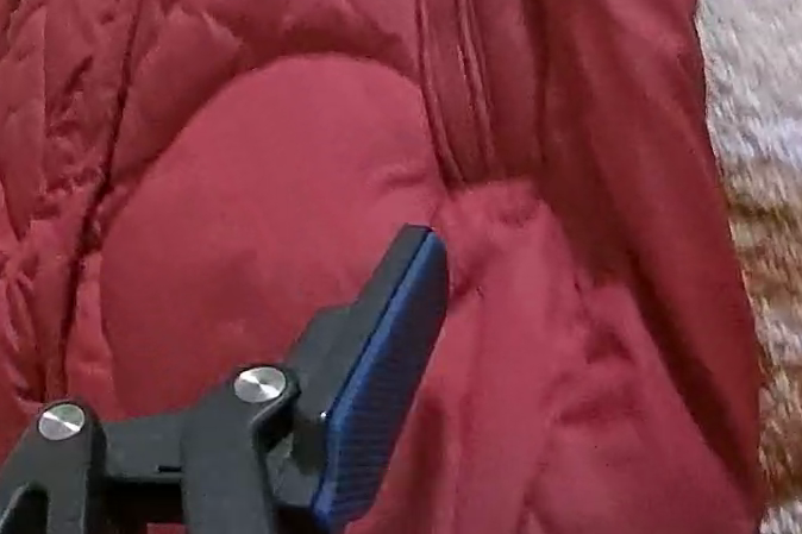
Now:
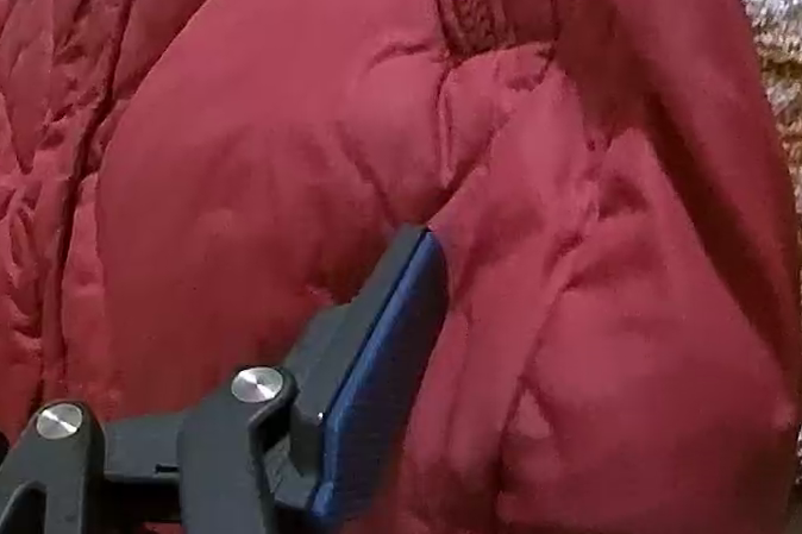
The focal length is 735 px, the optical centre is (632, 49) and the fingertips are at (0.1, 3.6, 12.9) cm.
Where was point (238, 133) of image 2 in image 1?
[244, 248]
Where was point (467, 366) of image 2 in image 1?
[470, 476]
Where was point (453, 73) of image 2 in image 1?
[449, 205]
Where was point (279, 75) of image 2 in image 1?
[281, 192]
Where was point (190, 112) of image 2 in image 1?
[196, 218]
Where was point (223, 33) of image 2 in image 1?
[224, 140]
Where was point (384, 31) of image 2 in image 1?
[382, 160]
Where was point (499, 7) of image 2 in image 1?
[490, 143]
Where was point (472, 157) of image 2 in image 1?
[468, 283]
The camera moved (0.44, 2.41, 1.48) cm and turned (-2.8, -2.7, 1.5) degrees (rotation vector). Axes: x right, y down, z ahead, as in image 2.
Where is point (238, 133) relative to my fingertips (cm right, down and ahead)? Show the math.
Match in image 1: (244, 248)
Lens distortion: too large to triangulate
Depth: about 14.1 cm
Right of the camera: about -8.5 cm
Down from the camera: about 1.8 cm
From the fingertips = (right, down, depth) - fingertips = (-8.5, 1.8, 14.1) - (0.1, 3.6, 12.9) = (-8.6, -1.8, 1.2) cm
Between the fingers? no
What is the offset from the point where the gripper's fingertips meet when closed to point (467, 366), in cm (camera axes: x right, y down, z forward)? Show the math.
Match in image 1: (470, 476)
Lens distortion: too large to triangulate
Depth: about 10.9 cm
Right of the camera: about -2.7 cm
Down from the camera: about 5.1 cm
From the fingertips = (right, down, depth) - fingertips = (-2.7, 5.1, 10.9) - (0.1, 3.6, 12.9) = (-2.8, 1.5, -2.0) cm
Between the fingers? maybe
